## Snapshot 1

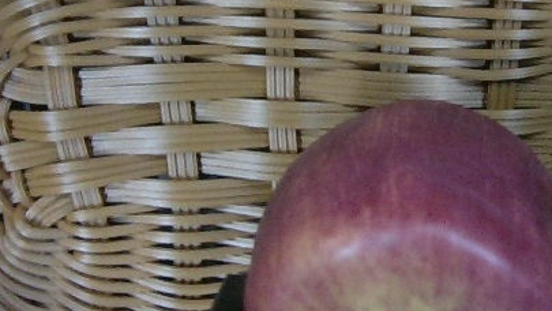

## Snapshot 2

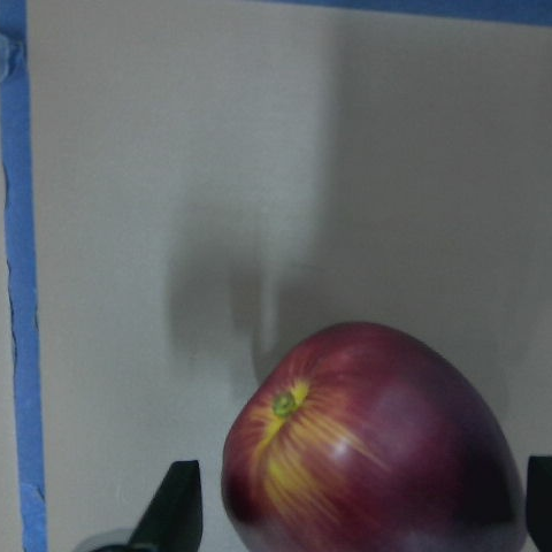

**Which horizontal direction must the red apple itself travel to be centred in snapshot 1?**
left

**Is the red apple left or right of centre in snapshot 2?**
right

